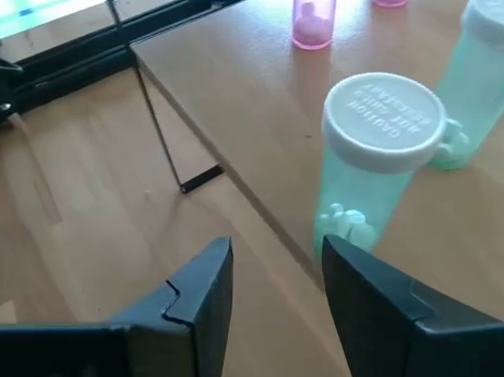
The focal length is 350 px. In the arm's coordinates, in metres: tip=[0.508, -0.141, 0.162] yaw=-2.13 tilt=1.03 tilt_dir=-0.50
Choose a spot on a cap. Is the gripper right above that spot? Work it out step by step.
Cap: pixel (385, 116)
Where the gripper would land: (287, 365)
Gap right in the image ≈ 0.026 m
Gap up in the image ≈ 0.016 m
Image right, in the arm's axes = (cos(yaw), sin(yaw)) = (cos(-2.13), sin(-2.13)) = (-0.531, -0.848)
Image up, in the arm's axes = (-sin(yaw), cos(yaw)) = (0.848, -0.531)
Move = gap right * image right + gap up * image up = 0.026 * (-0.531, -0.848) + 0.016 * (0.848, -0.531) = (0.000, -0.031) m
Target = tip + move = (0.508, -0.141) + (0.000, -0.031) = (0.508, -0.172) m
Distance to move = sqrt(0.000^2 + (-0.031)^2) = 0.031 m
Lined up (within 0.02 m)? 0.031 >= 0.02, so no
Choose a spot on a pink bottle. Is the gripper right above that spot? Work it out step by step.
Pink bottle: pixel (312, 17)
Where the gripper would land: (287, 365)
Gap right in the image ≈ 0.021 m
Gap up in the image ≈ 0.131 m
Image right, in the arm's axes = (cos(yaw), sin(yaw)) = (cos(-2.13), sin(-2.13)) = (-0.531, -0.848)
Image up, in the arm's axes = (-sin(yaw), cos(yaw)) = (0.848, -0.531)
Move = gap right * image right + gap up * image up = 0.021 * (-0.531, -0.848) + 0.131 * (0.848, -0.531) = (0.100, -0.087) m
Target = tip + move = (0.508, -0.141) + (0.100, -0.087) = (0.608, -0.228) m
Distance to move = sqrt(0.100^2 + (-0.087)^2) = 0.133 m
Lined up (within 0.02 m)? 0.133 >= 0.02, so no
